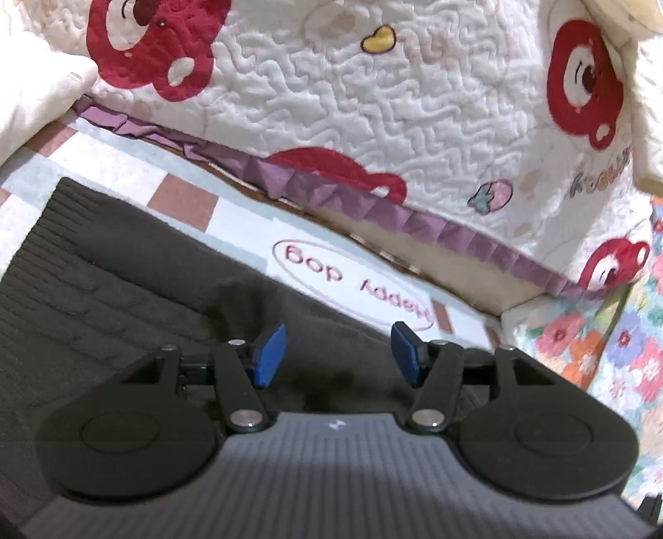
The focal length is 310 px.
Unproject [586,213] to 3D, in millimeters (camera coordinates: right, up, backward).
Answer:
(501, 92, -461)

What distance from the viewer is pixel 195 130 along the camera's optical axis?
336 mm

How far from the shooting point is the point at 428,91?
12.92 inches

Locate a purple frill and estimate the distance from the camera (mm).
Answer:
[392, 214], 447 mm

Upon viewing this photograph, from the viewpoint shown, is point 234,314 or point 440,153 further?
point 440,153

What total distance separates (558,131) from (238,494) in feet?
1.789

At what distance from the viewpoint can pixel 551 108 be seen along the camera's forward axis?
339 mm

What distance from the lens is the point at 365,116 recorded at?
0.348 metres

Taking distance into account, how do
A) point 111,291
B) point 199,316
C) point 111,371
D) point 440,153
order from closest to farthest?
point 111,371 → point 111,291 → point 199,316 → point 440,153

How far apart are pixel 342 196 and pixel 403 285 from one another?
0.173 m

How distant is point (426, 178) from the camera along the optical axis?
411 mm

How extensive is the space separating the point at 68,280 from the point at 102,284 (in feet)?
0.095

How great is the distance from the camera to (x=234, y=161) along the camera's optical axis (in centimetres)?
37.3

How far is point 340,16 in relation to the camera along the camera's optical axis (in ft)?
0.863

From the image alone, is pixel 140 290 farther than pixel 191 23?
No

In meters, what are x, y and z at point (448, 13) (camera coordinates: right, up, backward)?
(0.134, 0.289, -0.260)

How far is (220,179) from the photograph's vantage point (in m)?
0.366

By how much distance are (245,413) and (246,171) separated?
367 millimetres
